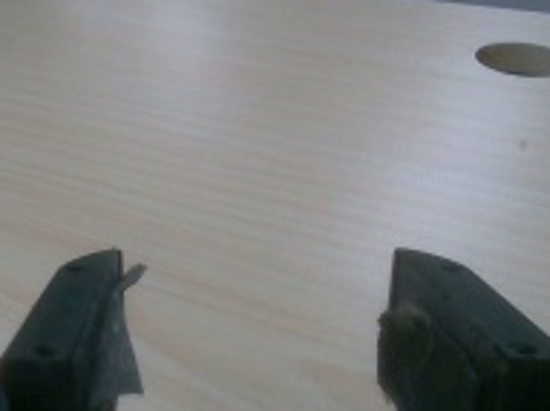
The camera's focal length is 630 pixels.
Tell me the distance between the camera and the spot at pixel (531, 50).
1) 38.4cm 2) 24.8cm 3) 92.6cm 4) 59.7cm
1
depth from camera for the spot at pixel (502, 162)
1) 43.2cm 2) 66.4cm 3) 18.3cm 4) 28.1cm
4
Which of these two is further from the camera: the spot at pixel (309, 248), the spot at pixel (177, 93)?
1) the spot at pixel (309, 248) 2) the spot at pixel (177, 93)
2
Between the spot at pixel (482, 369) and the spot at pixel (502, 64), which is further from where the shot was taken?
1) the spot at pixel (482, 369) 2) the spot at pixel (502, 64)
2
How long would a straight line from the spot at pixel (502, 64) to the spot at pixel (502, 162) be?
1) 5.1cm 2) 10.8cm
2
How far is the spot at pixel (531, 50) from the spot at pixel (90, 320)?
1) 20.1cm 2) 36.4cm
2
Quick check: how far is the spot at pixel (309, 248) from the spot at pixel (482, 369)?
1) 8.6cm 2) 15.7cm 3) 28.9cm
2
